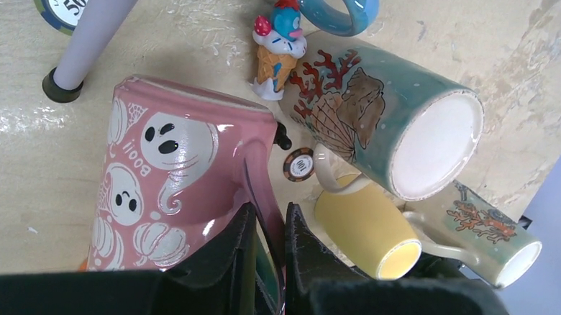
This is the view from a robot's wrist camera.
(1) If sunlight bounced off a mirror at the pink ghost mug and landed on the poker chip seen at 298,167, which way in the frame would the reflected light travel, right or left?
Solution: right
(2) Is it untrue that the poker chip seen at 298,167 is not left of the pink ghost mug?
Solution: no
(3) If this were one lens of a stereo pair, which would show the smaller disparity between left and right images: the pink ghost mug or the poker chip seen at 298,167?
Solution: the poker chip
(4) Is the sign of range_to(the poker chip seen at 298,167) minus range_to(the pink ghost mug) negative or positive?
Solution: positive
